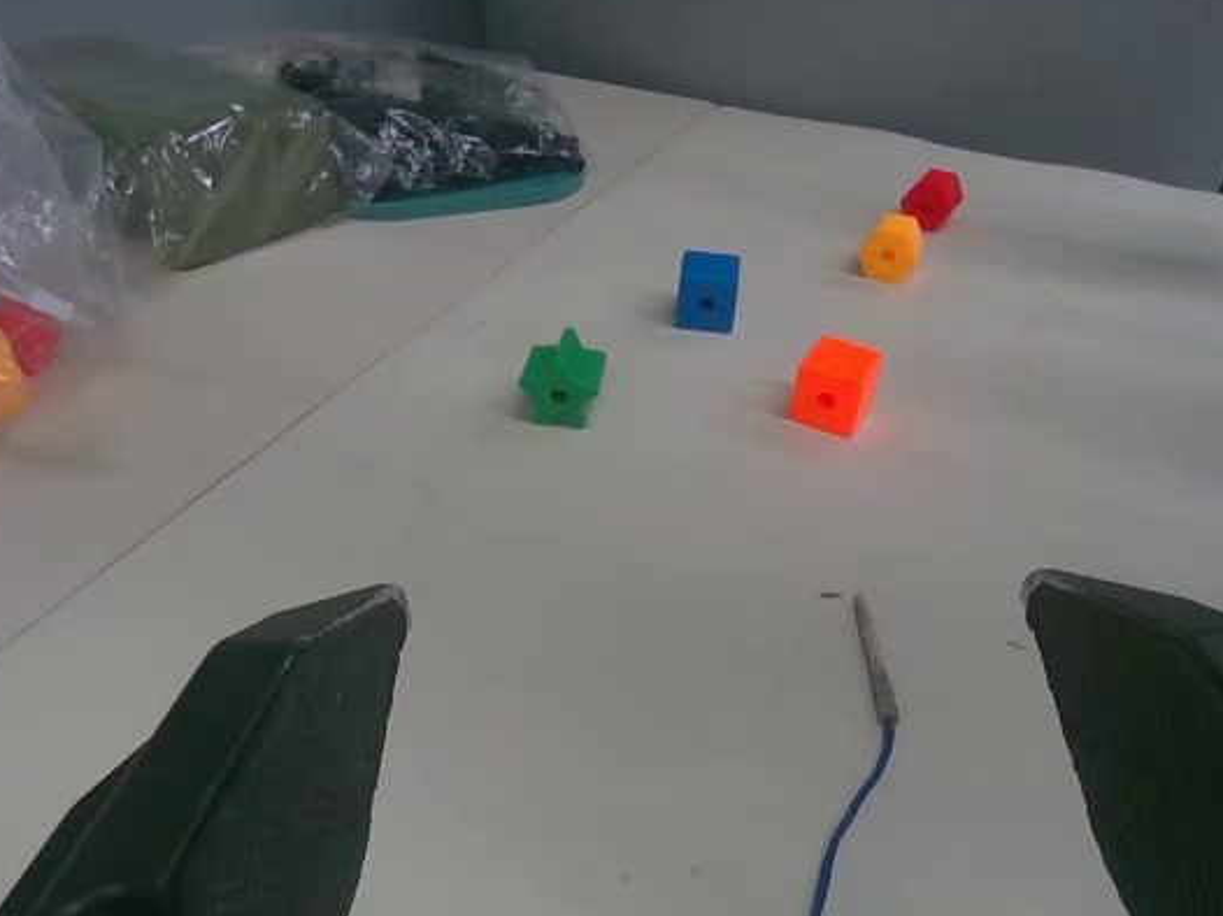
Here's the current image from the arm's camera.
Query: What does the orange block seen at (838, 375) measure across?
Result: Approximately 3.1 cm
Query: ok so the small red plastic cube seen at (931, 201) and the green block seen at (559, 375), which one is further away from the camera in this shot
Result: The small red plastic cube
